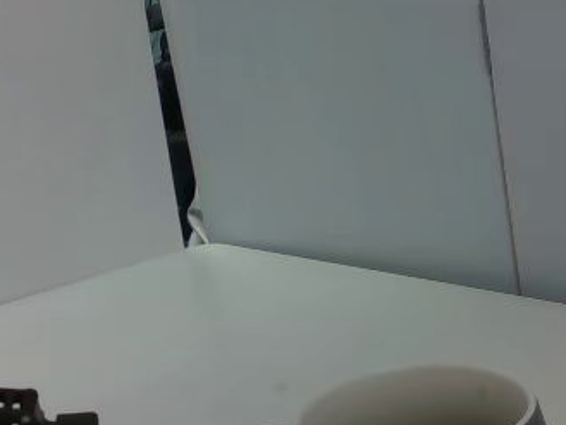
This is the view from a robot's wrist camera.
Q1. which one closer to camera, the spot at pixel (104,74) or the spot at pixel (329,312)?
A1. The spot at pixel (329,312).

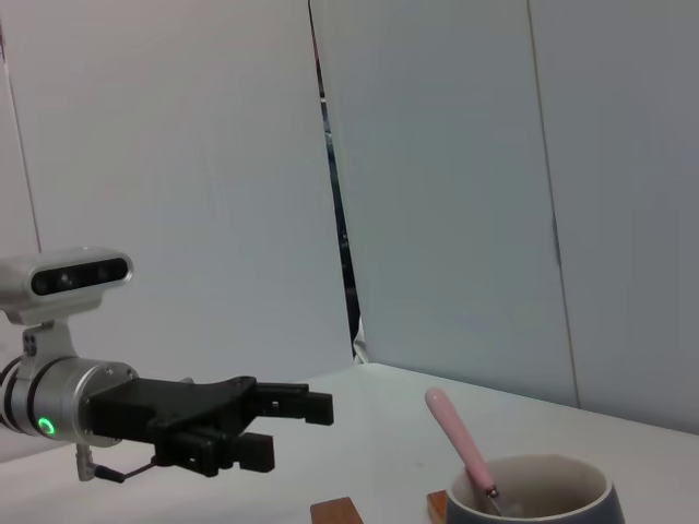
Q2. which one closer to camera, the spot at pixel (123,329) or the spot at pixel (364,367)?
A2. The spot at pixel (123,329).

